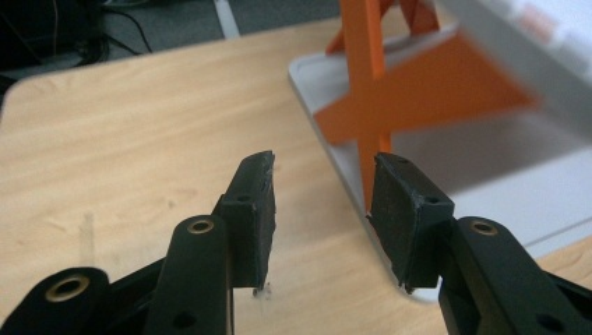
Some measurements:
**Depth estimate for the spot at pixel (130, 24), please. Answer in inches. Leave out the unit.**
56.0

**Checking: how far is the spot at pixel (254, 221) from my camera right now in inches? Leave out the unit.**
3.0

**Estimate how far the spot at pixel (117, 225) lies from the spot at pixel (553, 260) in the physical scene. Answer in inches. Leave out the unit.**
12.8

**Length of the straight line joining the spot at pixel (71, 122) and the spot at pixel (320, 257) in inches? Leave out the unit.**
10.4

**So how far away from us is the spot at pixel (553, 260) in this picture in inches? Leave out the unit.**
8.6

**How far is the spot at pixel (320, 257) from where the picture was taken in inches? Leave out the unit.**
8.6

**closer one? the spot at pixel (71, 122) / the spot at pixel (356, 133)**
spot at pixel (356, 133)

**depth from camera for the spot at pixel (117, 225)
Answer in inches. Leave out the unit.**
9.0

